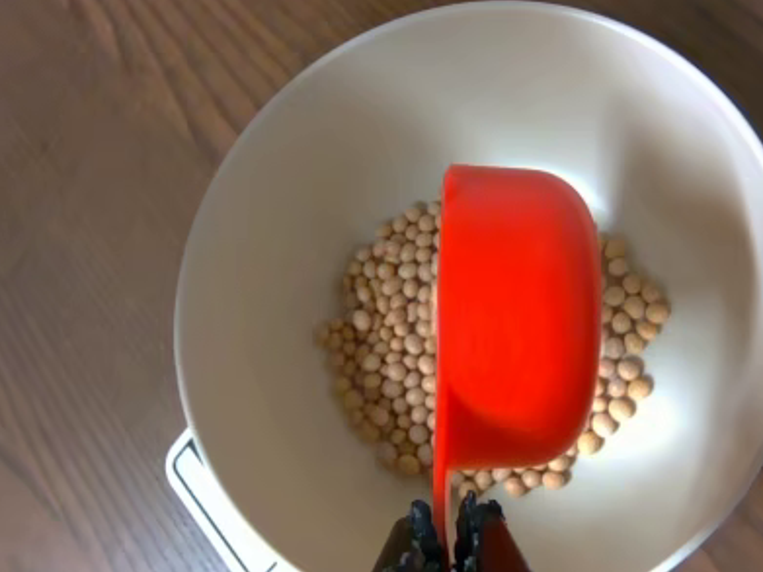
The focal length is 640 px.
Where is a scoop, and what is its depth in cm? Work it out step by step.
Position in the image: (522, 266)
Edges: (437, 354), (597, 356)
Apparent size = √((597 - 437)² + (356 - 354)²) = 160 px
Physical size ≈ 2.7 cm
Depth = focal length · physical size / apparent size = 640 · 2.7 / 160 = 10.8 cm
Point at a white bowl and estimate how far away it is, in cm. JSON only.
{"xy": [500, 84], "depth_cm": 19.6}
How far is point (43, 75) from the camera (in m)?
0.366
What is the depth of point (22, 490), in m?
0.322
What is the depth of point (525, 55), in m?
0.183
